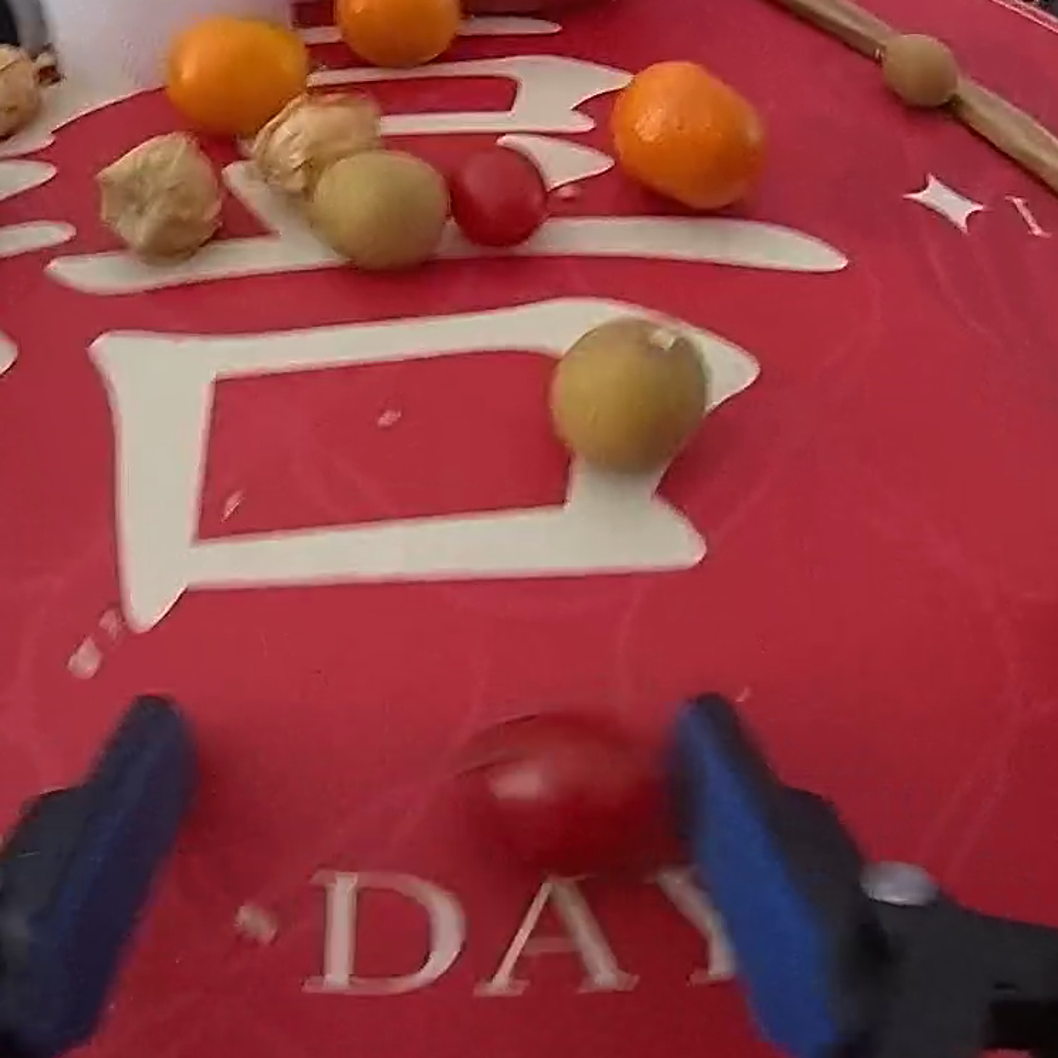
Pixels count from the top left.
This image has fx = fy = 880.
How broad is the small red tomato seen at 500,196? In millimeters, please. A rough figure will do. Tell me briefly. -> About 20 mm.
